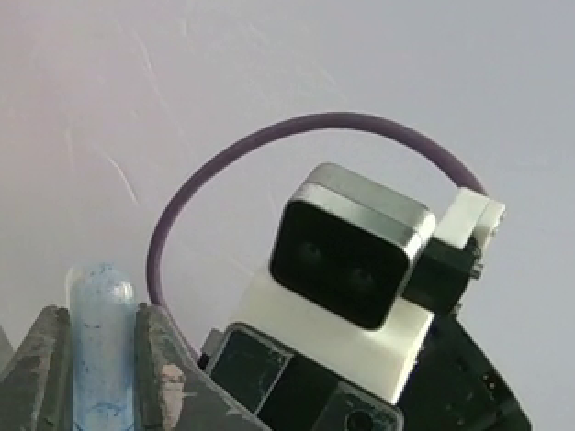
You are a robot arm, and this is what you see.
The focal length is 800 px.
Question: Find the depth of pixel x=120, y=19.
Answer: It's about 76 centimetres away.

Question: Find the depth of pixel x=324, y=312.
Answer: It's about 27 centimetres away.

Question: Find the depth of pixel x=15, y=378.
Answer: It's about 10 centimetres away.

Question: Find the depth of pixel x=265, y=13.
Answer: It's about 76 centimetres away.

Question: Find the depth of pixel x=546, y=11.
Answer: It's about 76 centimetres away.

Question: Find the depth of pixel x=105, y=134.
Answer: It's about 75 centimetres away.

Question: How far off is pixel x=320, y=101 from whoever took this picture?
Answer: 75 centimetres, roughly.

